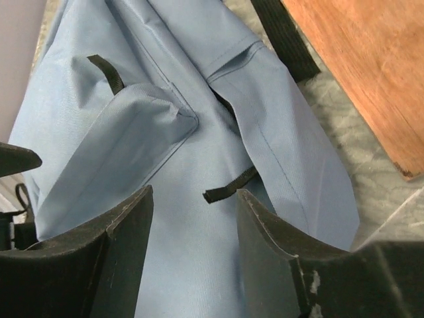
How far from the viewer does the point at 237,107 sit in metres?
0.212

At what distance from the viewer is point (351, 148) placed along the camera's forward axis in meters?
0.241

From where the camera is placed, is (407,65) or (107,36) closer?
(407,65)

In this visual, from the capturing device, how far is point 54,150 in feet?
0.792

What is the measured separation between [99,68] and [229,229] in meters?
0.162

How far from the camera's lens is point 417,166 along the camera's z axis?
206 millimetres

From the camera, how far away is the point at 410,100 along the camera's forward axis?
0.211m

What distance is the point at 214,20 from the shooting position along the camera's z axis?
0.249m

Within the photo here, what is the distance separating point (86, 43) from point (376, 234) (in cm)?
28.1

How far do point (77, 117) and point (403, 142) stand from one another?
24.8 cm

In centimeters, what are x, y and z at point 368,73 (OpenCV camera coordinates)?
(12.3, -6.7, 22.7)

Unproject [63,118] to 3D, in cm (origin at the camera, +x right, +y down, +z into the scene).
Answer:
(-12.3, -3.3, 23.4)

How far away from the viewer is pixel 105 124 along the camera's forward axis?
0.213 meters

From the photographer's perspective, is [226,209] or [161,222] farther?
[161,222]

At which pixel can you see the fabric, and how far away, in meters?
(197, 252), 0.212 meters

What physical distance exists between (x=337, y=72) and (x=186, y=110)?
0.130m

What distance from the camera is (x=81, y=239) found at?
0.260 ft
